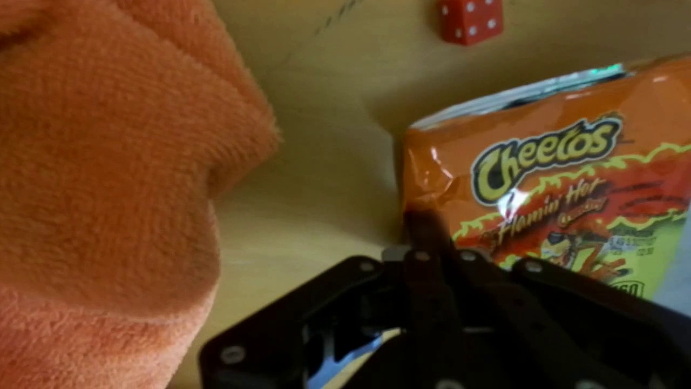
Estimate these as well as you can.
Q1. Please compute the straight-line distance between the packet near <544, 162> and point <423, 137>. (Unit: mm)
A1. ~49 mm

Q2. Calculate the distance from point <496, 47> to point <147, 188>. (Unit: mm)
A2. Roughly 131 mm in a straight line.

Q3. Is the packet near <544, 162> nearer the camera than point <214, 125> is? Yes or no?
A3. no

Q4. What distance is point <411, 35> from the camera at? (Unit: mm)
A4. Close to 139 mm.

